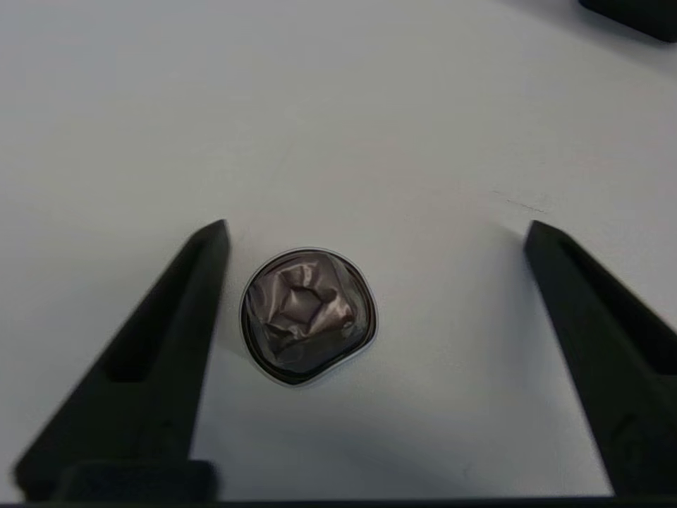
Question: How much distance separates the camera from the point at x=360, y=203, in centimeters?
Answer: Maybe 13.2 centimeters.

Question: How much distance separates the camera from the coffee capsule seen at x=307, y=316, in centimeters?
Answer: Maybe 9.5 centimeters.

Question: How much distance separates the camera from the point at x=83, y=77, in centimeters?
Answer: Maybe 14.1 centimeters.

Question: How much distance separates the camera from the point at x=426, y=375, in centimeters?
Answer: Maybe 11.9 centimeters.

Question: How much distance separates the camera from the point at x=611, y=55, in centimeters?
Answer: Maybe 14.8 centimeters.

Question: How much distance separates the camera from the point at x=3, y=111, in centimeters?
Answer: Maybe 13.7 centimeters.

